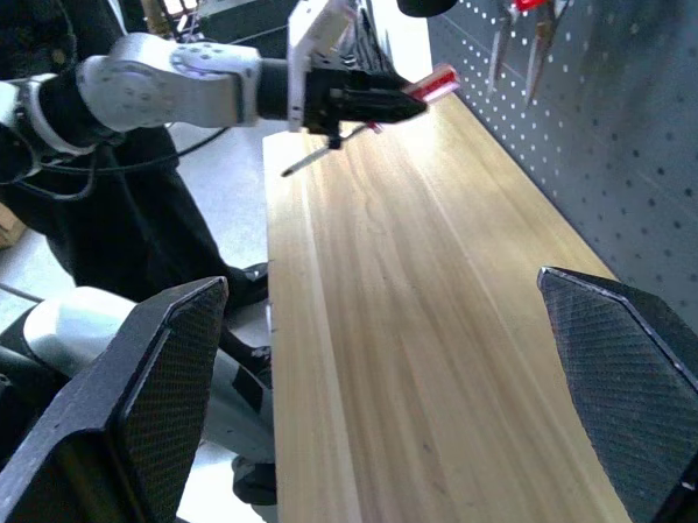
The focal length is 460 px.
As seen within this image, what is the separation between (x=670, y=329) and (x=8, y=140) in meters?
0.424

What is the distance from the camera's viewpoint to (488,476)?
0.283 meters

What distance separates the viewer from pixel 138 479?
0.207 feet

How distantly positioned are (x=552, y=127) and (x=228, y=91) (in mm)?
300

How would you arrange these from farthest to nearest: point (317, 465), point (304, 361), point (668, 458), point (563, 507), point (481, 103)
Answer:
point (481, 103), point (304, 361), point (317, 465), point (563, 507), point (668, 458)

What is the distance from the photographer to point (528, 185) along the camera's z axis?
0.477 metres

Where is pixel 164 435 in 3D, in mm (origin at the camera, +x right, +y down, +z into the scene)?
(-28, 26, 69)

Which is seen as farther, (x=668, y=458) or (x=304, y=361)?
(x=304, y=361)

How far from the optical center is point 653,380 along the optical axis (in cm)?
6.8

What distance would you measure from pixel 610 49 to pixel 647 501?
0.335 m

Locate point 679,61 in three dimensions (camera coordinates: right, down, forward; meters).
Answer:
(0.190, -0.115, 0.265)

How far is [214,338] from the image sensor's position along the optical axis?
98 millimetres

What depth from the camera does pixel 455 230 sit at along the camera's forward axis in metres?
0.455

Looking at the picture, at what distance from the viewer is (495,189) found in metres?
0.487

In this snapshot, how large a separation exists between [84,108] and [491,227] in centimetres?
36.2

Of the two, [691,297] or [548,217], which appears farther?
[548,217]

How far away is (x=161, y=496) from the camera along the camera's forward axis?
6.8cm

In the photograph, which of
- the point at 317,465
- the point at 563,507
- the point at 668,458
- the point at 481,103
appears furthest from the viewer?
the point at 481,103

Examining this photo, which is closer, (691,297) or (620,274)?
(691,297)

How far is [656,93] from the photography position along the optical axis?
0.290m

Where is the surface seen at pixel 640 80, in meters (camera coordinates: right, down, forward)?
(0.190, -0.118, 0.300)

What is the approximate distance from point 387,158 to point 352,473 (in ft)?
1.263

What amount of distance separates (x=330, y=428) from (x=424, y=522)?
9.0cm
